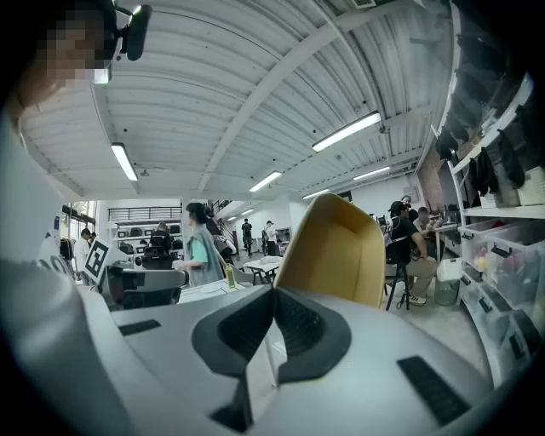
Give me the range from the camera to the surface at <375, 168>. In metres, please. Round it. -> 3.5 m
depth from camera for the surface at <168, 177>
In metres, please. Round it. -> 2.8 m
Of the two, the surface at <236, 159> and the surface at <350, 162>, which one is farther back? -> The surface at <350, 162>
For the log: distance between the surface at <375, 168> and the surface at <358, 116> (metres)? Round it. -> 2.6 m
Which is nearer in depth, the surface at <358, 116> or the surface at <171, 180>? -> The surface at <358, 116>
Camera-to-surface at <361, 174> range (metres)? Round it. -> 3.9 m
Measure the surface at <171, 180> to the surface at <350, 162>, straight line. In metres, please. Round it. -> 5.4 m
